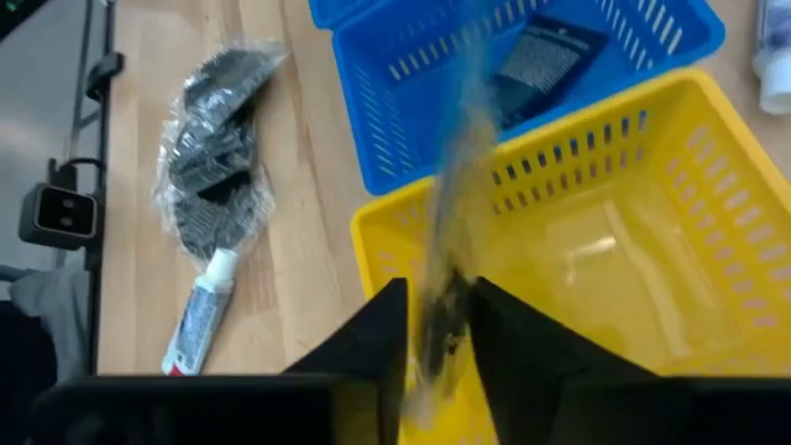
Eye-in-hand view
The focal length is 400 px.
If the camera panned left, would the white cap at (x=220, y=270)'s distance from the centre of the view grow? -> no
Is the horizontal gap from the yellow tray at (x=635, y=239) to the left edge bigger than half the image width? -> yes
